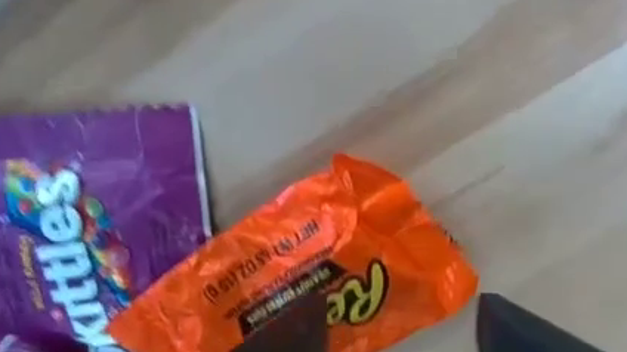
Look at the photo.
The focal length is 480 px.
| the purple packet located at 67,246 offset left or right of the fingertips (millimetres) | left 87 |
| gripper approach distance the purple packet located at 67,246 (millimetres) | 17 |
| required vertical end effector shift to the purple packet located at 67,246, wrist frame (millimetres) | up 11 |
